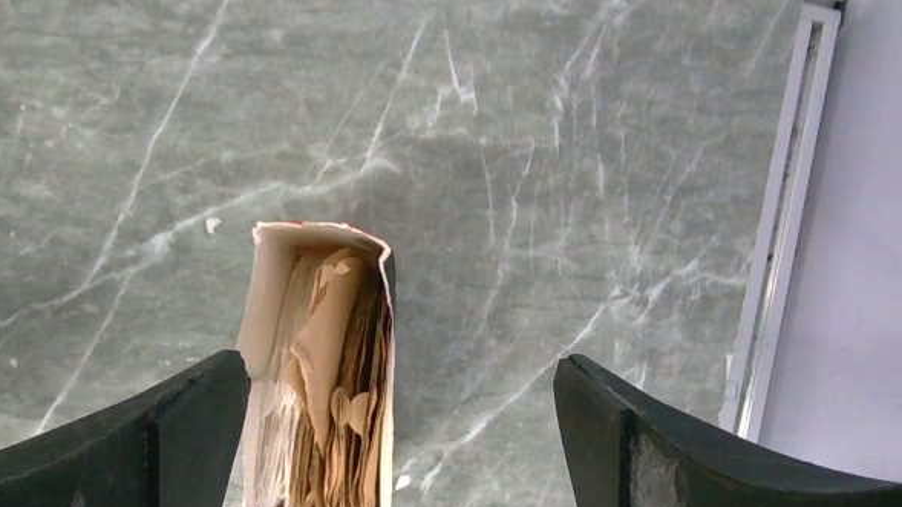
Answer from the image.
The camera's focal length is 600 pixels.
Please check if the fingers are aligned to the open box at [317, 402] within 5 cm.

Nope

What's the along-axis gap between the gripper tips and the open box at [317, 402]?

Something like 41 mm.

